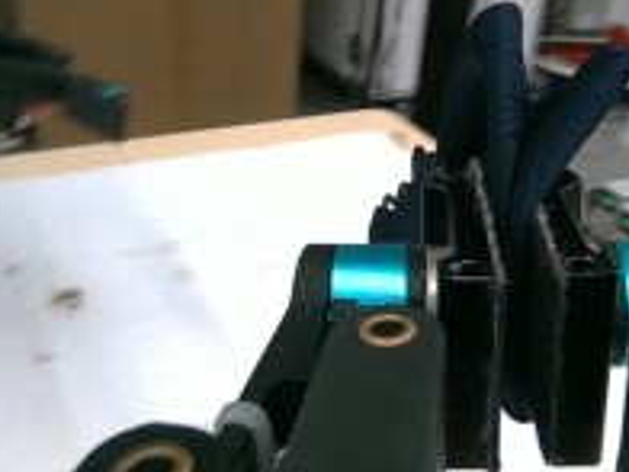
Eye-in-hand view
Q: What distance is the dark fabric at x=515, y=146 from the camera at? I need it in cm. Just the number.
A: 9.8
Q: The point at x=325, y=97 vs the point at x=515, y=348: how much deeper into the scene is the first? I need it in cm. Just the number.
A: 230.6
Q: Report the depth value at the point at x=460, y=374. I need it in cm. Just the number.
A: 8.4
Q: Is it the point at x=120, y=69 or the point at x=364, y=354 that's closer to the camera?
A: point at x=364, y=354
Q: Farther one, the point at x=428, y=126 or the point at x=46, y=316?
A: point at x=428, y=126
